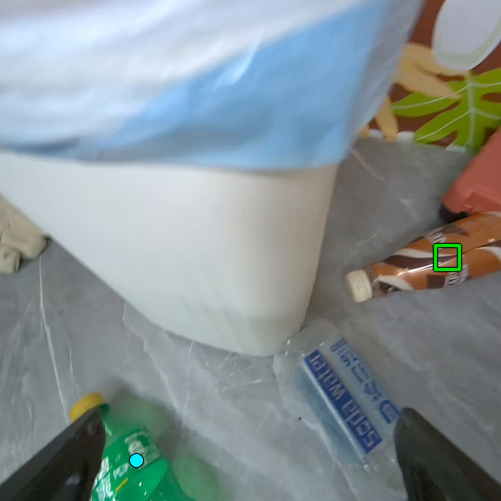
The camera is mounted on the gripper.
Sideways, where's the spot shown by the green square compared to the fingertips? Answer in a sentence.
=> It's 19.9cm right.
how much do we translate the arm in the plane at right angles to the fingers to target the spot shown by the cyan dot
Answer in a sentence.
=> Shift 8.4cm left and 14.7cm down.
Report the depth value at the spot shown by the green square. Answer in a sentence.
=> The depth is 28.5cm.
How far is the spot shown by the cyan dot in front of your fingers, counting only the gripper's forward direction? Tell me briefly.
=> Approx. 7.7cm.
